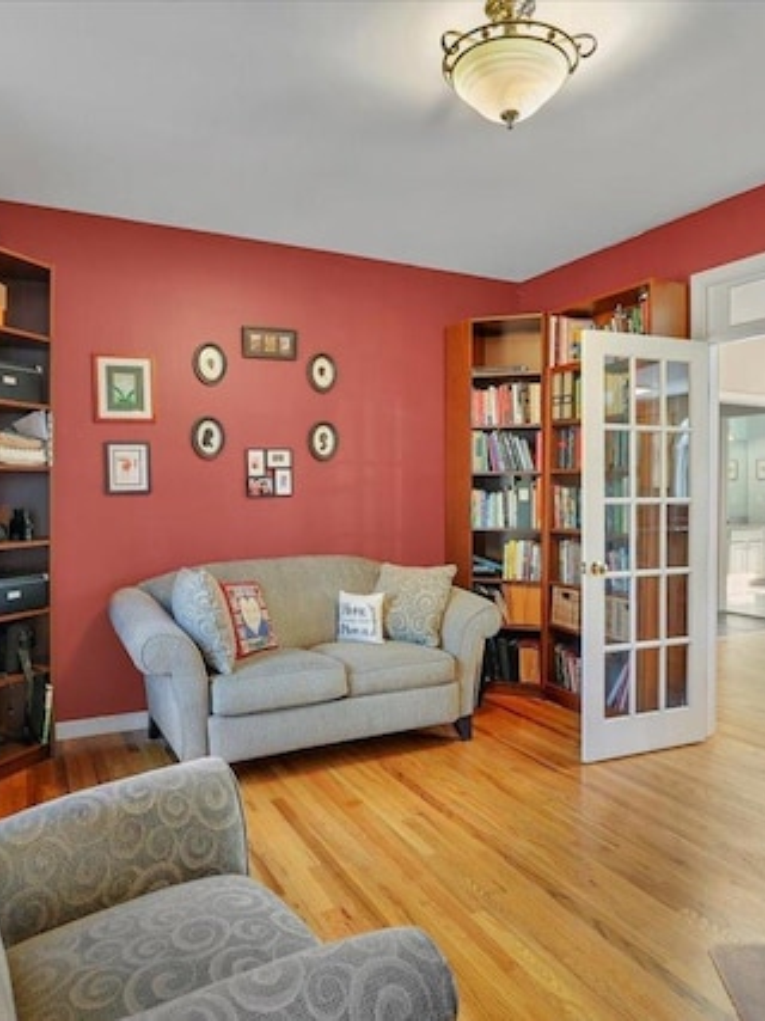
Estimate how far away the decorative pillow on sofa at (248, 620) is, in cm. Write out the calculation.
Endpoints: (241, 581), (256, 654)
Physical span ≈ 36.1 cm
Span in pixels = √((256 - 241)² + (654 - 581)²) = 75 px
Focal length ≈ 730 px
Distance from the camera = focal length · physical span / span in pixels = 730 · 36.1 / 75 = 351.4 cm
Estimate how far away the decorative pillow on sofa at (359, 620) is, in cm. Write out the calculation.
Endpoints: (362, 593), (362, 643)
Physical span ≈ 26.2 cm
Span in pixels = 643 - 593 = 50 px
Distance from the camera = focal length · physical span / span in pixels = 730 · 26.2 / 50 = 382.5 cm
